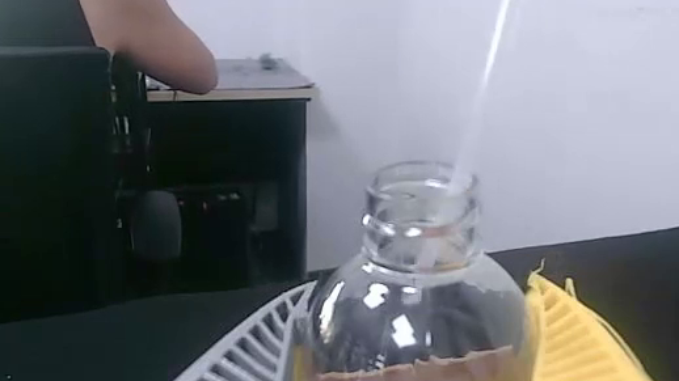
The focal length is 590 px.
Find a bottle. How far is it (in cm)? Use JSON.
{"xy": [421, 321], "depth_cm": 10.5}
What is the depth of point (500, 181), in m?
1.333
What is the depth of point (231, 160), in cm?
183.5
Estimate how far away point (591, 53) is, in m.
1.026
